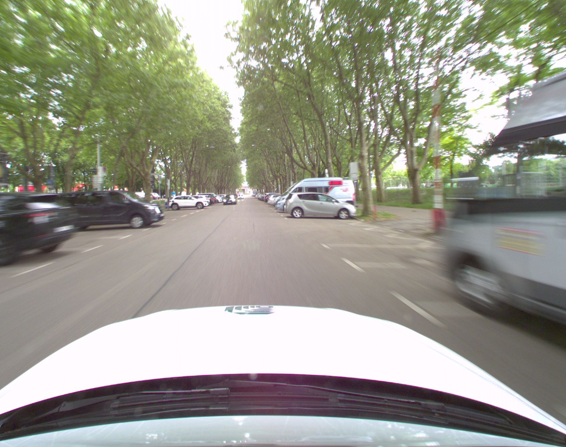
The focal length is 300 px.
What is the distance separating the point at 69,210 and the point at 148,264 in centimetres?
339

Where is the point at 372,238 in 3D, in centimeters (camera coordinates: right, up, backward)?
(299, -47, -1083)

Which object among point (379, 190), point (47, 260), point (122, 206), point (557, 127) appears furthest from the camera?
point (379, 190)

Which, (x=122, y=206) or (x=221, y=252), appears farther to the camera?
(x=122, y=206)

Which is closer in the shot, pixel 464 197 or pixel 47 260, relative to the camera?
pixel 464 197

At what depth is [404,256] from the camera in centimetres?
796

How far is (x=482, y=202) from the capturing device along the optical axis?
13.3ft

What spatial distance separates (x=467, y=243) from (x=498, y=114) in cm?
159

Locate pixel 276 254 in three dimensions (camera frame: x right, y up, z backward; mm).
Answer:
(-223, -753, -7593)

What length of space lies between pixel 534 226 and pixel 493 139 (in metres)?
1.16

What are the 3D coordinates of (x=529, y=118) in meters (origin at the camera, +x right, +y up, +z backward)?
(2.58, 1.12, -3.45)

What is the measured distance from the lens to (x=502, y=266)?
3816 millimetres

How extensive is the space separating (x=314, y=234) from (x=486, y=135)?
7.70m

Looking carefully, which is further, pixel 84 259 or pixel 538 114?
pixel 84 259

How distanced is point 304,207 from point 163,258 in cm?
1217

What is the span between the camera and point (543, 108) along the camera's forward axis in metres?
3.33

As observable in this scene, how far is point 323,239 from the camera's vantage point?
33.3 feet

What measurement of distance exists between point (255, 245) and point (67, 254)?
5.31 meters

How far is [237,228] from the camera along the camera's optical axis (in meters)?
13.2

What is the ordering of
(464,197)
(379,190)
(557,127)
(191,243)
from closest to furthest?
(557,127) < (464,197) < (191,243) < (379,190)

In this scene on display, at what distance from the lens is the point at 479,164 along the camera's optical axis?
4.21 metres

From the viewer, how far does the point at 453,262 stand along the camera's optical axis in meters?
4.73

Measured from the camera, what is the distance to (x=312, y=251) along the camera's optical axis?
811 centimetres
